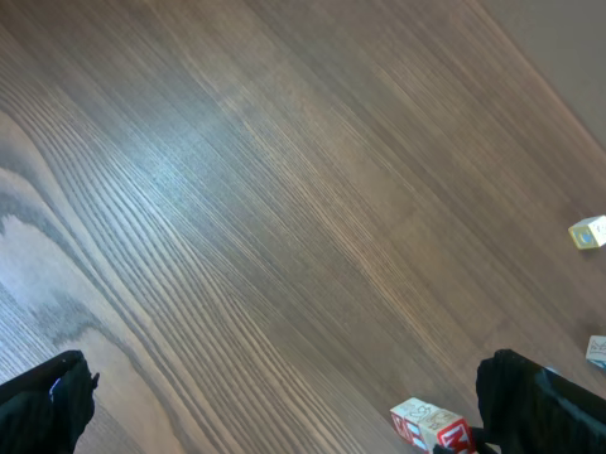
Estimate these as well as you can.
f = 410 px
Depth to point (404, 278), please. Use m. The camera is 0.46 meters from point (404, 278).
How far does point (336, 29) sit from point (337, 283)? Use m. Roughly 0.31 meters.
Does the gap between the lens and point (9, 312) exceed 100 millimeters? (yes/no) yes
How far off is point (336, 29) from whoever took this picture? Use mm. I'd estimate 498 millimeters.
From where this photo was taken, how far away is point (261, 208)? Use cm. Roughly 43 centimeters from the viewpoint.
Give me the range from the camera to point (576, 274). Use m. About 0.51 meters.
